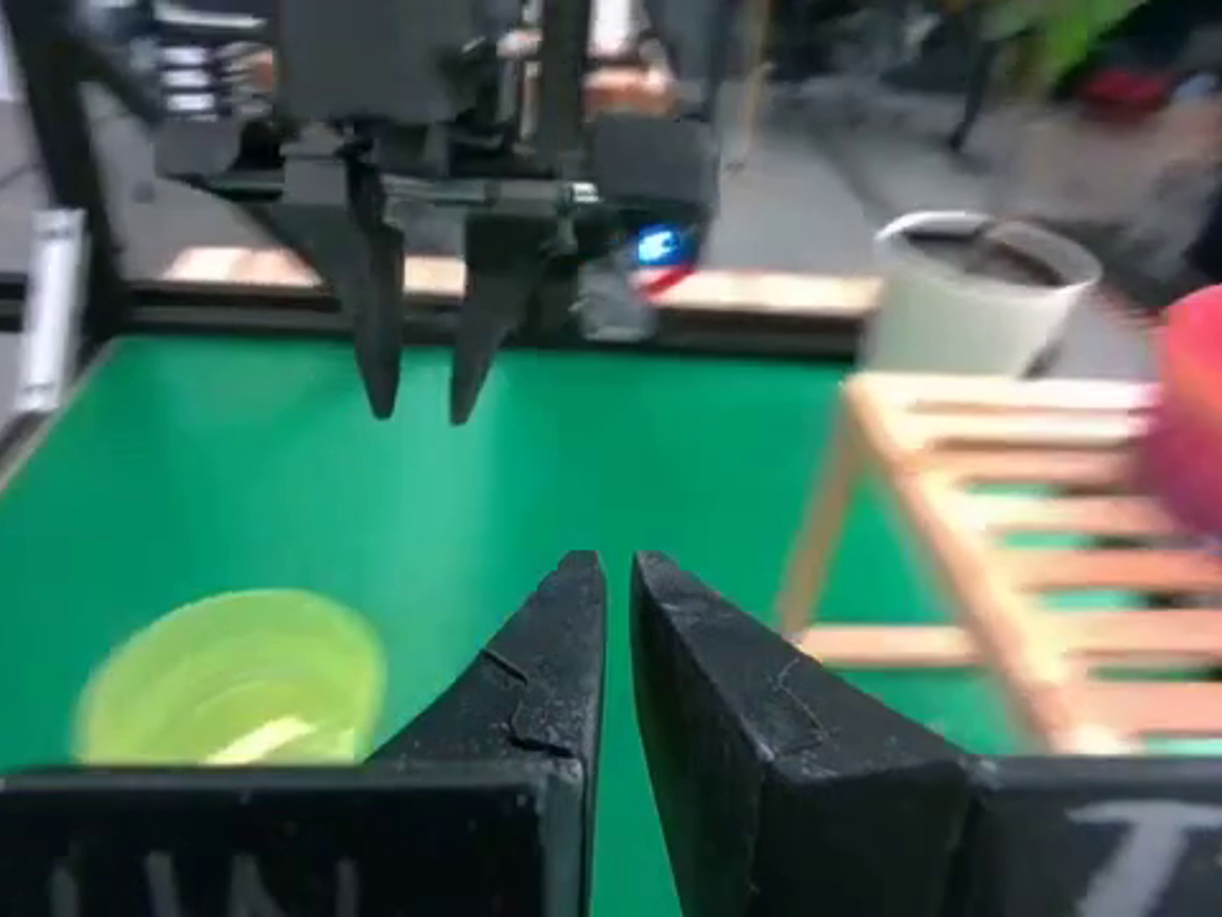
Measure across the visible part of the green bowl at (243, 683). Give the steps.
Real span ≈ 12.8 cm
Edges: (90, 677), (383, 677)
Apparent span = 383 - 90 = 293 px
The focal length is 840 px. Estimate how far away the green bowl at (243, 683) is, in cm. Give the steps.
Distance = focal length * real span / apparent span = 840 * 12.8 / 293 = 36.7 cm
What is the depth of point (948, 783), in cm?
4.1
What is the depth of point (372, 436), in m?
0.619
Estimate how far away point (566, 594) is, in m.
0.092
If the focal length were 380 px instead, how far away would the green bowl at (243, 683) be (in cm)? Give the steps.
Distance = focal length * real span / apparent span = 380 * 12.8 / 293 = 16.6 cm
